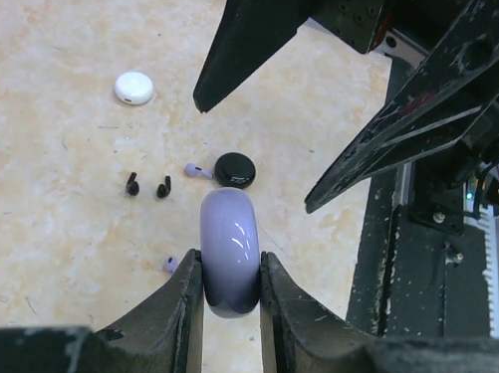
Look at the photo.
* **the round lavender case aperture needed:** 1.9 cm.
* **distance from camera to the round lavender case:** 12.5 cm.
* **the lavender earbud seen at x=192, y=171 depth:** 45.1 cm.
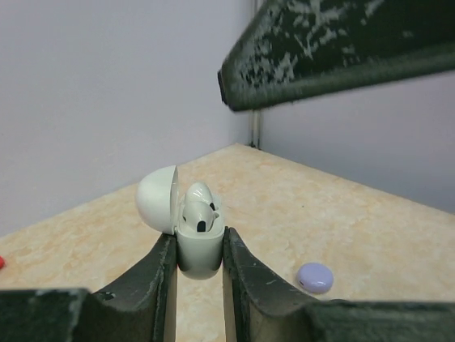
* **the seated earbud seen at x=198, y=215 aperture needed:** 1.3 cm.
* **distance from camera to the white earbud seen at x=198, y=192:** 13.6 cm.
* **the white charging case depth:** 12.6 cm.
